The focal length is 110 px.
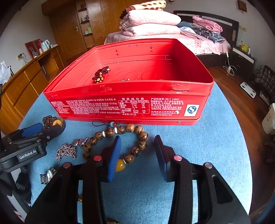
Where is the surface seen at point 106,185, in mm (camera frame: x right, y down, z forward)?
(-35, 80, 94)

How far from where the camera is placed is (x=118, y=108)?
0.123 metres

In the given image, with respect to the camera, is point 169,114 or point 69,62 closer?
point 169,114

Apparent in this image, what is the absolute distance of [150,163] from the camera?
10.7cm

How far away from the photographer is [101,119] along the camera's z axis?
0.481ft

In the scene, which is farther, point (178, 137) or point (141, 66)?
point (141, 66)

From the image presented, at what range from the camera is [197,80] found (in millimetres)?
128

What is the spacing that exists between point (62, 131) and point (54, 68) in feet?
6.473

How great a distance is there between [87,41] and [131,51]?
11.386 feet

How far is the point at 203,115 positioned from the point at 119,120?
12.6 centimetres

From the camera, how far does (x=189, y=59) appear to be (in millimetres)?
154

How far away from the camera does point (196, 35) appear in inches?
35.45

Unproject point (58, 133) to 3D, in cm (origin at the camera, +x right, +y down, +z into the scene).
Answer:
(-13.5, 3.5, 14.0)

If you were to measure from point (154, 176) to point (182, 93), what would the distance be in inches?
3.56

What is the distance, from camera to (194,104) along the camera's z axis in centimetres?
10.3

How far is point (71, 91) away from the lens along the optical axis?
0.359ft

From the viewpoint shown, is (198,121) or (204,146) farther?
(198,121)
